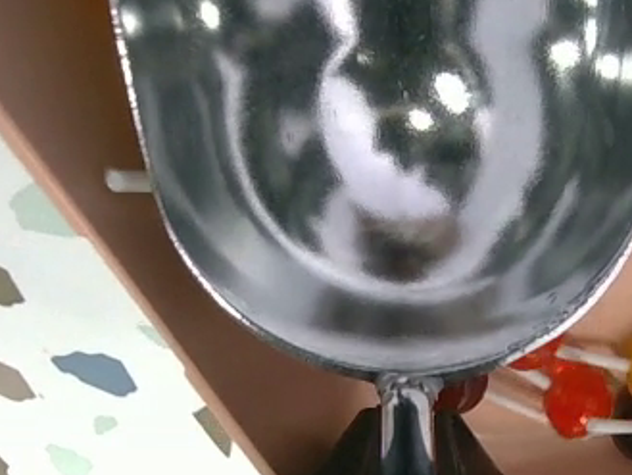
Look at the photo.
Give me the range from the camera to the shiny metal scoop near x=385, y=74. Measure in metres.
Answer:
roughly 0.091 meters
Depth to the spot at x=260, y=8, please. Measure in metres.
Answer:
roughly 0.090 meters
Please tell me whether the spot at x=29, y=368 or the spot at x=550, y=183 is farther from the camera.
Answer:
the spot at x=29, y=368
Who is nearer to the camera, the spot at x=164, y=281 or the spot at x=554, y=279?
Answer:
the spot at x=554, y=279
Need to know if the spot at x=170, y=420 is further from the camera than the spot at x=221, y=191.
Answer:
yep
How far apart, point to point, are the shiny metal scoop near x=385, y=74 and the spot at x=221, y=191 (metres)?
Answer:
roughly 0.025 meters
